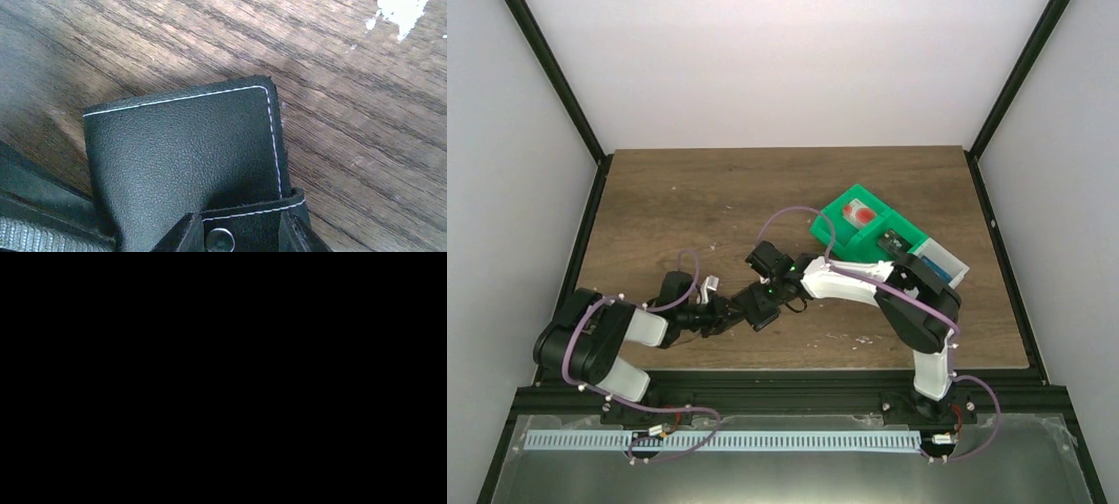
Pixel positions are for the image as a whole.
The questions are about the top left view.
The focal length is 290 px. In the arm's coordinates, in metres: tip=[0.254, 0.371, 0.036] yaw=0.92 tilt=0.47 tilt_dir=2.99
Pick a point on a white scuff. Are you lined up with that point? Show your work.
White scuff: pixel (405, 6)
Spot straight below the gripper: (241, 230)
Offset right in the picture ≈ 0.054 m
Offset up in the picture ≈ 0.075 m
Picture right, in the arm's axes = (cos(yaw), sin(yaw)) = (cos(0.92), sin(0.92)) = (0.606, 0.796)
Picture up, in the arm's axes = (-sin(yaw), cos(yaw)) = (-0.796, 0.606)
Move = offset right × picture right + offset up × picture up = 0.054 × (0.606, 0.796) + 0.075 × (-0.796, 0.606) = (-0.027, 0.088) m
Goal = tip + move = (0.254, 0.371) + (-0.027, 0.088) = (0.227, 0.459) m
Distance to move = √((-0.027)² + 0.088²) = 0.092 m
Lined up (within 0.02 m)? 0.092 ≥ 0.02, so no
